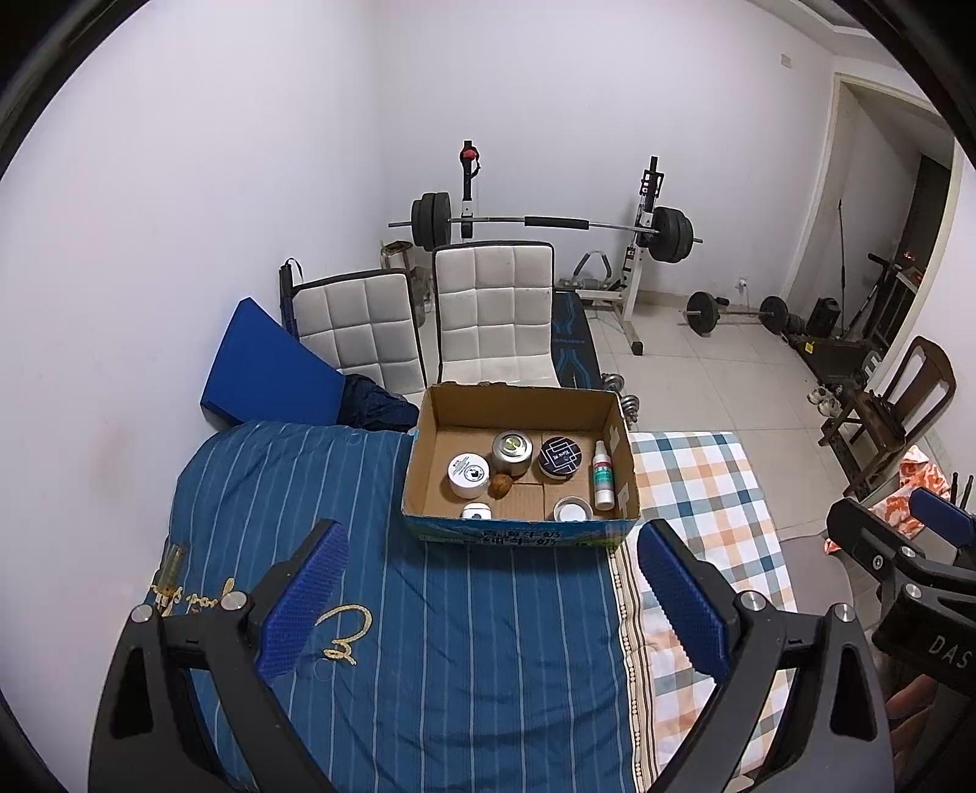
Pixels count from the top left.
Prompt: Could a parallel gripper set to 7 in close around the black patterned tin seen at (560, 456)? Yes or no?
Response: Yes.

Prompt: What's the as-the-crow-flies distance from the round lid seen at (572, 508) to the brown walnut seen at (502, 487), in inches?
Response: Roughly 4.6 in.

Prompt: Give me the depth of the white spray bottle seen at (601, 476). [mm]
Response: Roughly 582 mm.

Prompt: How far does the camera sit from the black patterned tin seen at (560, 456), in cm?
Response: Roughly 61.1 cm.

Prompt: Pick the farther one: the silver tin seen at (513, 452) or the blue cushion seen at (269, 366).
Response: The blue cushion.

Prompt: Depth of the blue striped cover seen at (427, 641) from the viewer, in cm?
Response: Roughly 43.7 cm.

